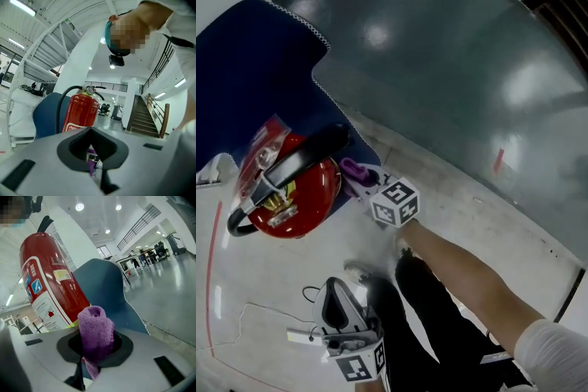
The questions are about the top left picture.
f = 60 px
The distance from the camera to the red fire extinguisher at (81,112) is 0.18 m.
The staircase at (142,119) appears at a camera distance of 2.13 m.
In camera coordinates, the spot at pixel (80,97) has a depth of 0.19 m.
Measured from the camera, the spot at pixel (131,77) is 5.52 m away.
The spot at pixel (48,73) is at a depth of 0.48 m.
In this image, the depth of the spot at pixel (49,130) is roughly 0.29 m.
